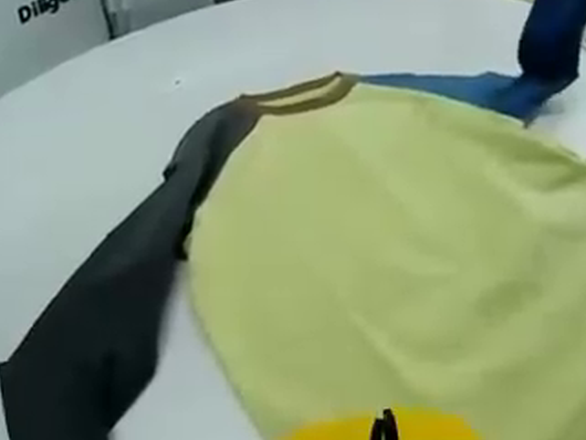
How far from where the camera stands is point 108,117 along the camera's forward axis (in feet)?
1.53

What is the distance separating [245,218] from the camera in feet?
0.90

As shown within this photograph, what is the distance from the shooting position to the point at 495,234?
230 millimetres

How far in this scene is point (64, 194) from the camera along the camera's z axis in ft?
1.13

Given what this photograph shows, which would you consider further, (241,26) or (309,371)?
(241,26)

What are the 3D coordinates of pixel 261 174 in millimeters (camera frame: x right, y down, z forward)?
(-25, -37, 312)

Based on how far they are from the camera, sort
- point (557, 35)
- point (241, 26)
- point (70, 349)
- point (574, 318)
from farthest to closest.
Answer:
point (241, 26) > point (557, 35) > point (70, 349) > point (574, 318)

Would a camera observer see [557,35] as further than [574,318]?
Yes

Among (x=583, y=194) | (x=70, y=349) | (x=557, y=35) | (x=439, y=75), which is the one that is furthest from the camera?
(x=439, y=75)

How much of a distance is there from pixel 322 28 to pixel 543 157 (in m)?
0.51

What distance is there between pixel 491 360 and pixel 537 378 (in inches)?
1.06

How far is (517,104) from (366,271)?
0.911 ft

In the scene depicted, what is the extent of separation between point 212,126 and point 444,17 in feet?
2.04

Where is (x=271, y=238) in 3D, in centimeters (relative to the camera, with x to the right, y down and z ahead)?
(-1.5, 1.2, 25.6)

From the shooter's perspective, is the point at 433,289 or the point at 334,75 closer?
the point at 433,289

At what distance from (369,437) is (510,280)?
160 millimetres

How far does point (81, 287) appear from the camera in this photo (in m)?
0.24

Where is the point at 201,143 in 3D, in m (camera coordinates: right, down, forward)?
(-0.082, -0.068, 0.335)

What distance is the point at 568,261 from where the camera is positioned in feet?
0.67

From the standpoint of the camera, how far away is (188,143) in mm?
335

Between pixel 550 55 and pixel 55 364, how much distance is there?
1.781ft

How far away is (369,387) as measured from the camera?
6.81 inches

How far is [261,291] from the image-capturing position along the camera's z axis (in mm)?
225
